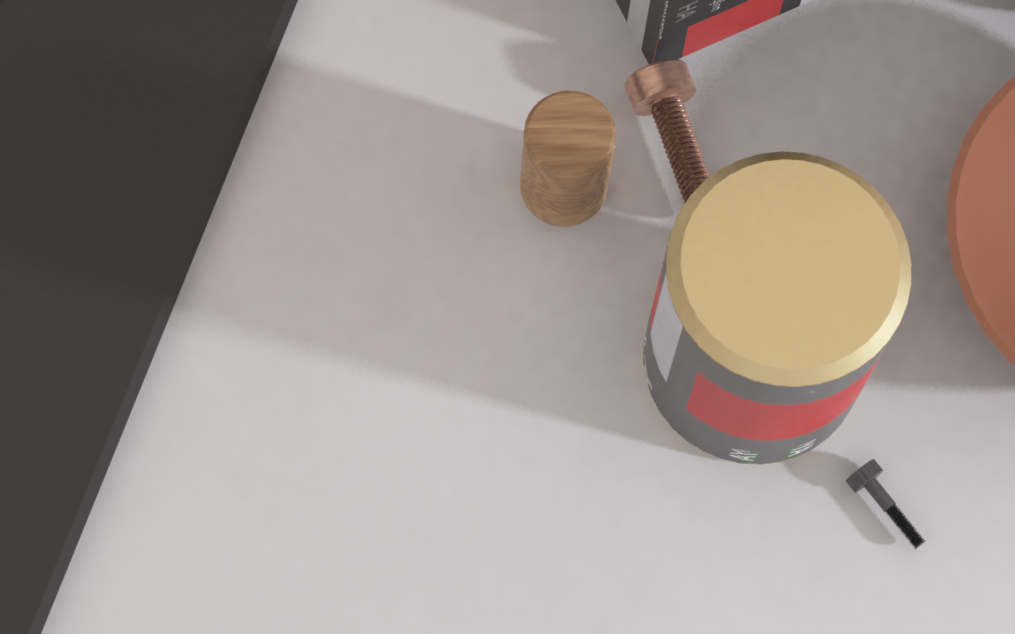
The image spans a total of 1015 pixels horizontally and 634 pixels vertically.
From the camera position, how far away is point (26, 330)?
90.9 cm

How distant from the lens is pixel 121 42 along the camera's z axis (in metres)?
0.94

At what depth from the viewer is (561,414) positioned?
3.009 feet

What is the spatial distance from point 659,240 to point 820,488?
10.1cm

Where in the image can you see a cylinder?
[567,158]

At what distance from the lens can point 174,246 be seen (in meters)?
0.92

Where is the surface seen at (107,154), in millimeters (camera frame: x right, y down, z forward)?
(-136, -55, 927)

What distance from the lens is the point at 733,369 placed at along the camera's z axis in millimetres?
812

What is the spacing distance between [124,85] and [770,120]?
223mm

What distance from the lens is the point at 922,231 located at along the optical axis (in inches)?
36.94

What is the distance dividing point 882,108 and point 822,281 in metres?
0.15

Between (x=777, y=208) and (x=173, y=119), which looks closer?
(x=777, y=208)

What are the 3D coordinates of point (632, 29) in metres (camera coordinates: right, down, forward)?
(0.044, -0.100, 0.954)

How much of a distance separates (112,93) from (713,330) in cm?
24.4

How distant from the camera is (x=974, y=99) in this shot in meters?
0.95

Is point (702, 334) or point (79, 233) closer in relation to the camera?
point (702, 334)

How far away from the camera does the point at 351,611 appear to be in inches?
35.31
